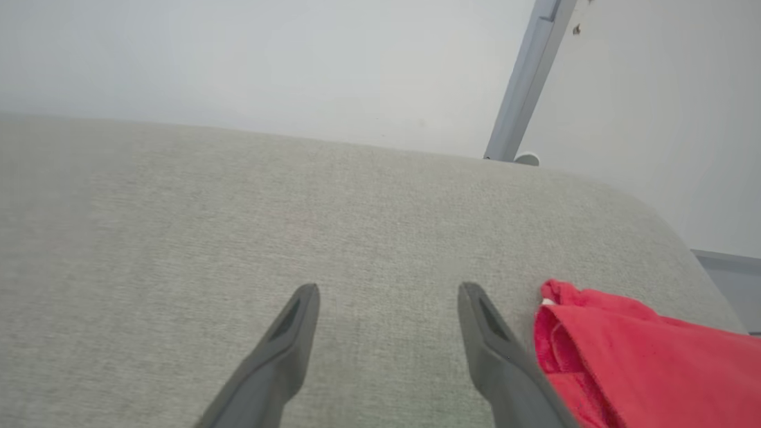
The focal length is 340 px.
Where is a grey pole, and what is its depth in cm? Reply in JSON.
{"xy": [525, 75], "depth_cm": 46.6}
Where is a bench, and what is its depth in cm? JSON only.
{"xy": [144, 228], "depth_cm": 22.4}
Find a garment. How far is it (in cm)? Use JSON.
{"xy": [685, 386], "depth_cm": 14.2}
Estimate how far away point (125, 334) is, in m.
0.170
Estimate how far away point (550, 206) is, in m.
0.315
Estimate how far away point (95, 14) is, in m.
0.410
